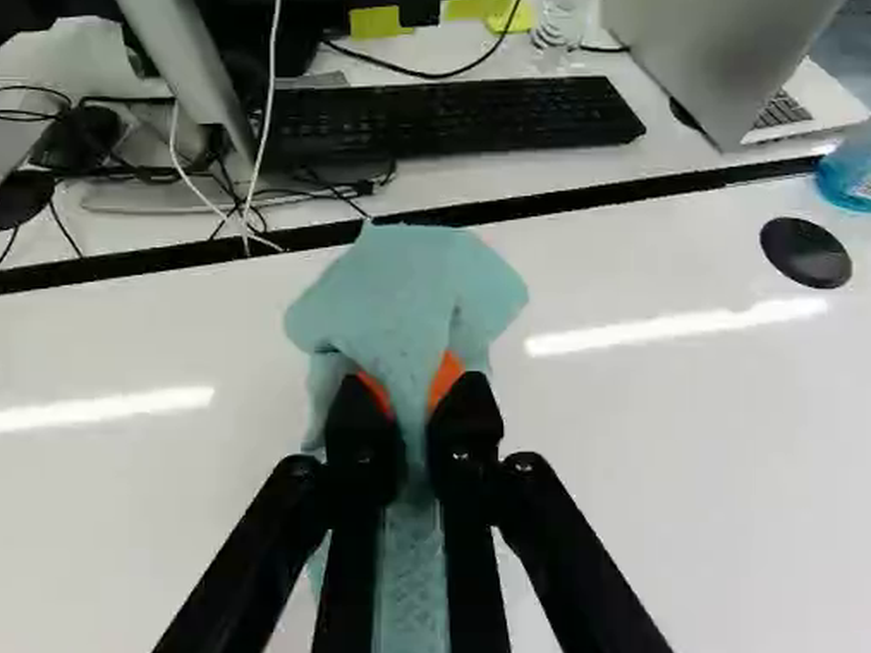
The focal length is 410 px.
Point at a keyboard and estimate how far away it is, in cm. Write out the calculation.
Location: (547, 112)
Opposite edges: (270, 129), (632, 113)
Size in the image = √((632 - 270)² + (129 - 113)²) = 362 px
Real size ≈ 42.1 cm
Distance from the camera = focal length × real size / size in the image = 410 × 42.1 / 362 = 47.7 cm
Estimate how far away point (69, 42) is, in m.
0.434
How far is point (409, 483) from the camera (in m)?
0.129
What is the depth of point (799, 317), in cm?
38.3
